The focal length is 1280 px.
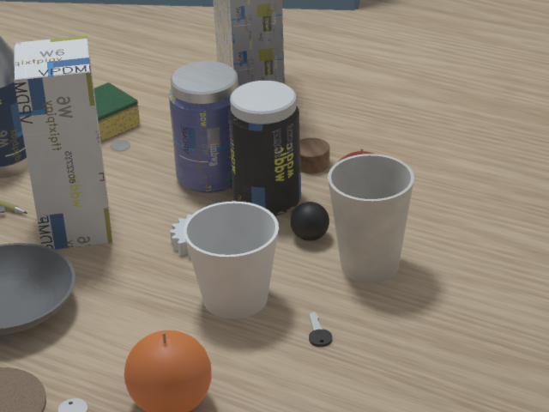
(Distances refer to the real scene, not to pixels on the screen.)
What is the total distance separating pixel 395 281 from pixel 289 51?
497mm

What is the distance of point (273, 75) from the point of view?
140.3 centimetres

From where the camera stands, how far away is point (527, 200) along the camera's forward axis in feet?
4.419

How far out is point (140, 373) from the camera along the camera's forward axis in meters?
1.059

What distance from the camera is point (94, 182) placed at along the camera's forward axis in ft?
4.145

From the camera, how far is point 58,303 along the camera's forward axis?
1182 millimetres

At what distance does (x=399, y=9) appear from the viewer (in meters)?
1.731

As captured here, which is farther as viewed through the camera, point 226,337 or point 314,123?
point 314,123

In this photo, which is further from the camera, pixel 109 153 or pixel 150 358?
pixel 109 153

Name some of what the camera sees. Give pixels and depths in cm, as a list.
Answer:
- jar [202,124]: 132.3 cm
- cylinder [314,155]: 139.0 cm

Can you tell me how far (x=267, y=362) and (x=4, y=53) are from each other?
459 millimetres

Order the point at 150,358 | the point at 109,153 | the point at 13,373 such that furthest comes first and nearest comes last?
the point at 109,153
the point at 13,373
the point at 150,358

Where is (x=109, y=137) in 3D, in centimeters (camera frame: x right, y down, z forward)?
(-19.1, -7.9, 147.5)

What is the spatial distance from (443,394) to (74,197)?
418 millimetres

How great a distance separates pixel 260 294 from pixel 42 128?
26.2cm

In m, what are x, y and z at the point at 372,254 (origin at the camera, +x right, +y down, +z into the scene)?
(0.093, 0.046, 1.214)

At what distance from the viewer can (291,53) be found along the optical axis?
5.370 feet

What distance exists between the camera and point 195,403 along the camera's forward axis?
107.4 centimetres
